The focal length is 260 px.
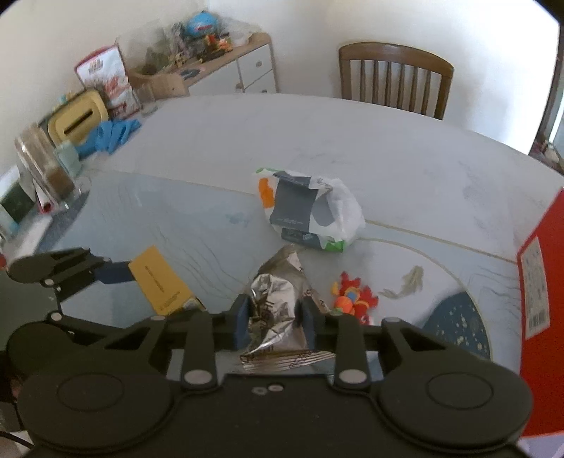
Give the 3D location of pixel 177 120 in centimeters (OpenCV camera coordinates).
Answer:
(-21.2, -26.1, 49.9)

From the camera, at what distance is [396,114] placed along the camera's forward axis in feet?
1.31

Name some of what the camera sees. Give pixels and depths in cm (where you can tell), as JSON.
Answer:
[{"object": "jar", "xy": [46, 169]}, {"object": "crumpled silver foil bag", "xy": [273, 307], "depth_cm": 13.6}]

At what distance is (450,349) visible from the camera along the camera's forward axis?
0.199 ft

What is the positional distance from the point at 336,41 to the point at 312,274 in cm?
105.8

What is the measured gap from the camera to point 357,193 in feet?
0.96

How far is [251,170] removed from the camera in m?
0.34

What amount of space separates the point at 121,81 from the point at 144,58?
0.25 metres

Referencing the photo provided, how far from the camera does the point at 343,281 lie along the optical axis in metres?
0.22

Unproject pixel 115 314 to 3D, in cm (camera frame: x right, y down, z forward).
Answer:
(-17.2, 7.8, 23.6)

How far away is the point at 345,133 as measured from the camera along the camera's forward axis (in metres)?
0.37

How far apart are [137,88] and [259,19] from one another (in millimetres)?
707

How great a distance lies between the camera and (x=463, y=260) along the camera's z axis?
21.9 cm

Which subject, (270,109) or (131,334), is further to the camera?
(270,109)

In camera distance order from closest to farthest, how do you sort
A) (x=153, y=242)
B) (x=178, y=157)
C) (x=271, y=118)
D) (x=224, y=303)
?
(x=224, y=303)
(x=153, y=242)
(x=178, y=157)
(x=271, y=118)

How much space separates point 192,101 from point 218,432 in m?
0.67

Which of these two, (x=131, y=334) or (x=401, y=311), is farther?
(x=401, y=311)

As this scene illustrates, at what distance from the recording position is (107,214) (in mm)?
341
